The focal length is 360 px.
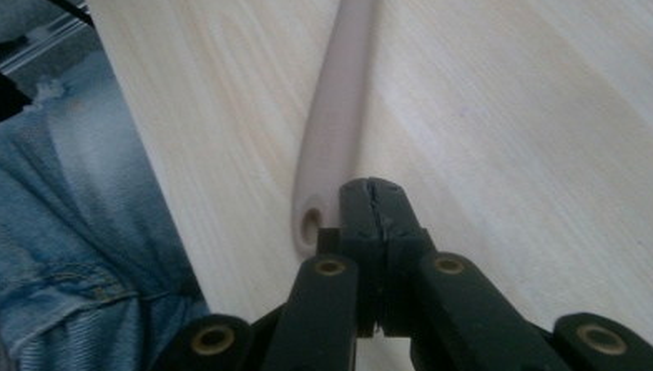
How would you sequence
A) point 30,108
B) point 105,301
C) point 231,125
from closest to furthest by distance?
point 231,125 < point 105,301 < point 30,108

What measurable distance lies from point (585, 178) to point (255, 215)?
139 millimetres

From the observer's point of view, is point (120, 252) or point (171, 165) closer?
point (171, 165)

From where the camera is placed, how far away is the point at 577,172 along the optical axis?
143 millimetres

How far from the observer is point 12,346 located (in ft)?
0.68

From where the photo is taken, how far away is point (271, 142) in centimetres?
17.1

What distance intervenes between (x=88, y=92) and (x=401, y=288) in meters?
0.28

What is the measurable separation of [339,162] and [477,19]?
96mm

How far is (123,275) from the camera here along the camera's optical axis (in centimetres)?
24.9

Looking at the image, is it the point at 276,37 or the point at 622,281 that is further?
the point at 276,37

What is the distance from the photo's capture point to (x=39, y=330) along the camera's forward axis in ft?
0.69

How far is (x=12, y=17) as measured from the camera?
0.95 metres

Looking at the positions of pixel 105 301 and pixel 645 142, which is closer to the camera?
pixel 645 142

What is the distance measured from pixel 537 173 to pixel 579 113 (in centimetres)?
3.2

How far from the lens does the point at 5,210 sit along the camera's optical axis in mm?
237

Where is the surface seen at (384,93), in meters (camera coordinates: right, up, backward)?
(0.027, 0.042, -0.166)

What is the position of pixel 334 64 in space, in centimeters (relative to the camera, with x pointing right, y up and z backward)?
(0.4, 5.6, -16.6)

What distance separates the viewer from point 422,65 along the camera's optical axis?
0.545ft

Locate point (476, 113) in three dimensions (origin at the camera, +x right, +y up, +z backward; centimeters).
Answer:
(6.6, 3.1, -15.6)

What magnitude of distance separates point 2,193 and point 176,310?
0.442 ft

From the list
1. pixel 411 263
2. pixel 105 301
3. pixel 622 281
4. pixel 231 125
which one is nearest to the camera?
pixel 411 263

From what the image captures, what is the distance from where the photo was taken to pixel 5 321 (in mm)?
211
